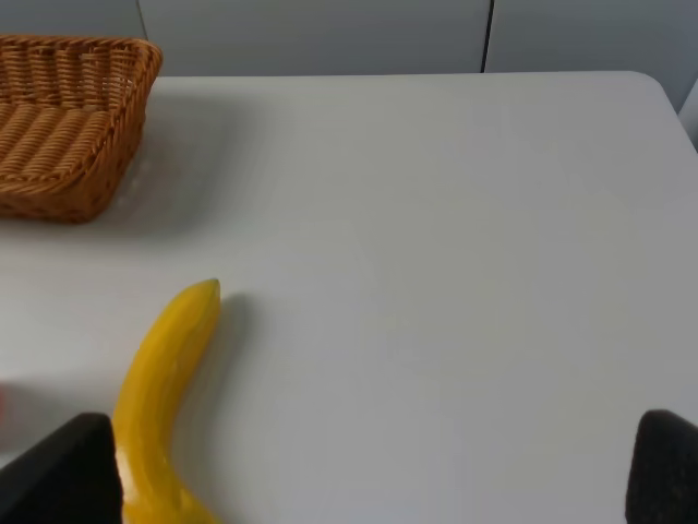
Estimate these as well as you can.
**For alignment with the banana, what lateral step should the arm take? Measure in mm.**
97 millimetres to the left

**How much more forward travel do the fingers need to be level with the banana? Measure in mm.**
174 millimetres

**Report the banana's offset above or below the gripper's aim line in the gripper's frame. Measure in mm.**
169 millimetres down

